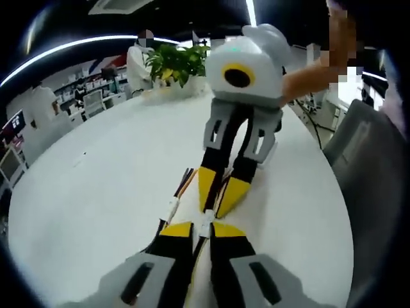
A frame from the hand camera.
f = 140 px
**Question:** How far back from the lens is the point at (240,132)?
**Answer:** 309 millimetres

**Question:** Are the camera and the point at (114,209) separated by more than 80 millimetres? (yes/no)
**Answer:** Yes

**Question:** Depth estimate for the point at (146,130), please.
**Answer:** 356 millimetres

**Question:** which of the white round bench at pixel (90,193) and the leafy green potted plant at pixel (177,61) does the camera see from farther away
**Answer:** The leafy green potted plant

